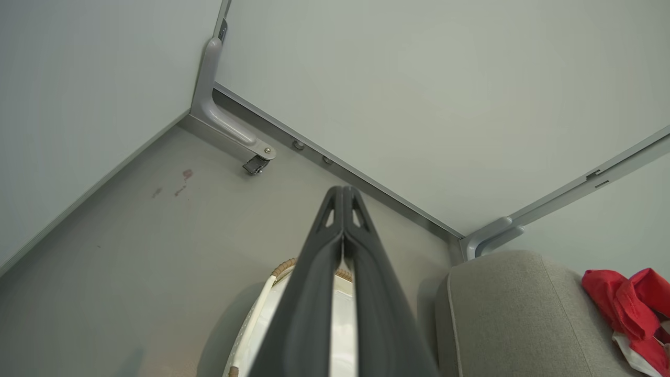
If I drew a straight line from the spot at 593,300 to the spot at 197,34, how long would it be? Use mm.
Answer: 857 mm
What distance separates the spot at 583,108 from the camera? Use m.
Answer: 0.546 m
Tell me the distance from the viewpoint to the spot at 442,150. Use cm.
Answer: 66.8 cm
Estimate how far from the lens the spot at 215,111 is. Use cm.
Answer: 54.6 cm
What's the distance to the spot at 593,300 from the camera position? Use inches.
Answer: 18.1 in
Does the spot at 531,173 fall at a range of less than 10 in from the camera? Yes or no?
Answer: No
